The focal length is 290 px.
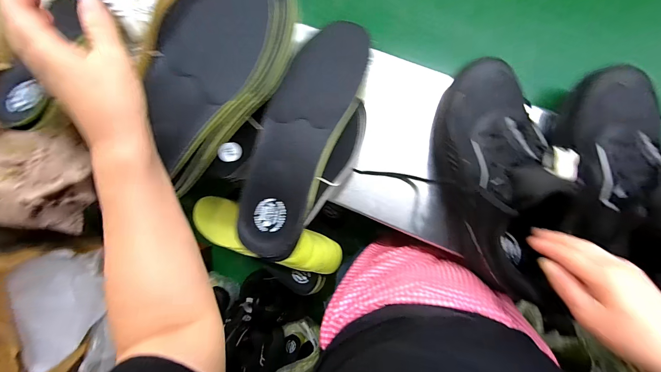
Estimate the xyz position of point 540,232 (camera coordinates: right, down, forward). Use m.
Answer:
(0.217, 0.048, 0.301)

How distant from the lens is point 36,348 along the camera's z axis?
3.040ft

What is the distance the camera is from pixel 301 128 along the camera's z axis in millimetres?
360

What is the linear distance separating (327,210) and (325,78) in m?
0.332

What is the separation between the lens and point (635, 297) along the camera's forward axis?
0.719 ft

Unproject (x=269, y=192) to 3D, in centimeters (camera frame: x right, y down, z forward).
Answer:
(-7.6, 0.8, 36.5)

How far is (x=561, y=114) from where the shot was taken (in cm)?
39.1

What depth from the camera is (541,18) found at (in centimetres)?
43.5

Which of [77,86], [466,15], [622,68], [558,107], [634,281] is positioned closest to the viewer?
[77,86]

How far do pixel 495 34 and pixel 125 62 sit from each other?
479mm

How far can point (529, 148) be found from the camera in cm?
31.1

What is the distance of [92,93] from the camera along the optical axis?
0.661ft

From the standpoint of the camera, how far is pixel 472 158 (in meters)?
0.342

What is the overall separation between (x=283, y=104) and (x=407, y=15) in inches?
11.02

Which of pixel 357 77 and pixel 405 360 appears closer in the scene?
pixel 405 360

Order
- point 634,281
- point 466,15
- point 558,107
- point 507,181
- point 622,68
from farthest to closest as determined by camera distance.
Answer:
point 466,15 > point 558,107 > point 622,68 > point 507,181 > point 634,281

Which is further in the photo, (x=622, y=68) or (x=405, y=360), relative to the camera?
(x=622, y=68)

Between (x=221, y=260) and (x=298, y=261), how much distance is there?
0.785 m

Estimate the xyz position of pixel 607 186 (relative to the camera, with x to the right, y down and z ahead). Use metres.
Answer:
(0.296, 0.000, 0.312)

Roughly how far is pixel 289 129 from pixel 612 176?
1.183 ft

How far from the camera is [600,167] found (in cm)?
32.1

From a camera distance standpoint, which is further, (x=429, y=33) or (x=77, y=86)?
(x=429, y=33)

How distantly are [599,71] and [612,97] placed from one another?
4.7 cm
